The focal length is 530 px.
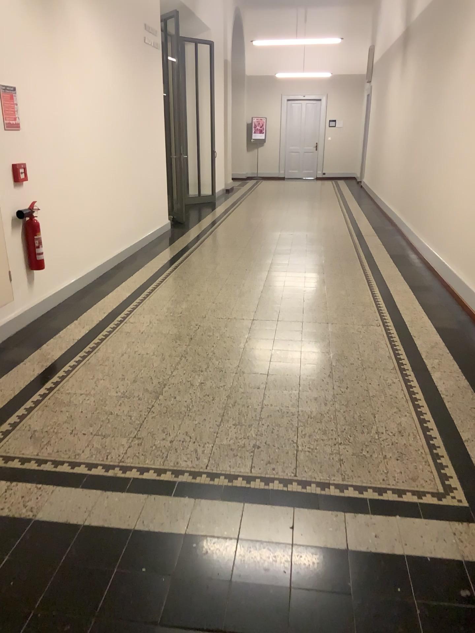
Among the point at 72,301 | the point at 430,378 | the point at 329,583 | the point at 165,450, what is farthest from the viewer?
the point at 72,301

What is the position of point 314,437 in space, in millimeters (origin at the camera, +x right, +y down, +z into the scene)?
(385, 635, 2604)

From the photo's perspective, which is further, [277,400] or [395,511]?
[277,400]

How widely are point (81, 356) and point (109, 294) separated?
1.38m

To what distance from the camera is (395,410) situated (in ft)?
9.36

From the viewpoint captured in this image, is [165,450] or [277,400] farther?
[277,400]

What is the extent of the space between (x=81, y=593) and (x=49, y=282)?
317cm

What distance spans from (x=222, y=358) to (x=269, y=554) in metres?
1.72

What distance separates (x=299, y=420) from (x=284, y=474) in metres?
0.47

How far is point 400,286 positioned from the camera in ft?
16.3

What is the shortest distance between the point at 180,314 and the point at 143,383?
1.23 m

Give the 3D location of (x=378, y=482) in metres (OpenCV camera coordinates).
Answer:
(0.62, 0.75, 2.28)

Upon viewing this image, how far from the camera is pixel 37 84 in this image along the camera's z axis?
13.5 ft

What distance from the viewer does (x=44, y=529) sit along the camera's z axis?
78.8 inches

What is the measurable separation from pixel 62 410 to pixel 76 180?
8.68 feet

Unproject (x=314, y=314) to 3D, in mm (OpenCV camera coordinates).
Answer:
(636, 37, 4301)

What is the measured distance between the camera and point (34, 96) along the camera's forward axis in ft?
13.4

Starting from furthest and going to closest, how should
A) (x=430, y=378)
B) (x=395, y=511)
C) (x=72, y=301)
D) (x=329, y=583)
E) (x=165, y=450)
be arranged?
(x=72, y=301), (x=430, y=378), (x=165, y=450), (x=395, y=511), (x=329, y=583)

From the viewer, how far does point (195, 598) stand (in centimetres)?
170

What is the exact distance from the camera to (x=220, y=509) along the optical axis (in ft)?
6.90

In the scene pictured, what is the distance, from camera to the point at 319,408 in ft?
9.44

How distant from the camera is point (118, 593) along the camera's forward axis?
5.62 ft

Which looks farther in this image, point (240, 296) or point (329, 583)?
point (240, 296)
